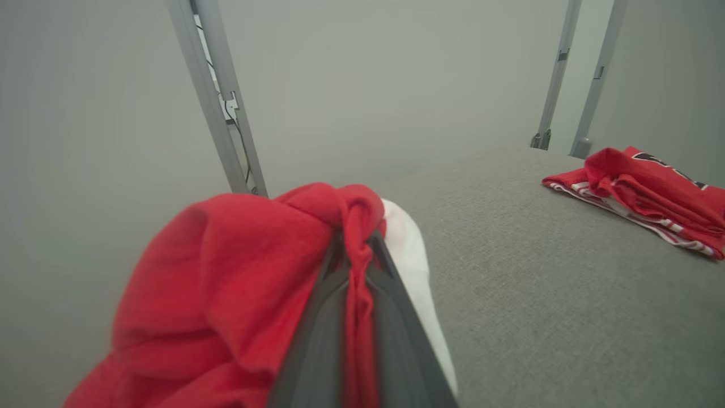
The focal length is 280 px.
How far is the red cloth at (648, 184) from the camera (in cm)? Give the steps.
Real span ≈ 7.5 cm
Endpoints: (633, 220), (660, 160)
Apparent span = √((660 − 633)² + (220 − 160)²) = 66 px
Depth = focal length × real span / apparent span = 280 × 7.5 / 66 = 31.8 cm
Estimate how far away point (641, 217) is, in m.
0.296
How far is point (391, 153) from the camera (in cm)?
75.6
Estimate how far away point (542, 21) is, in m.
0.789
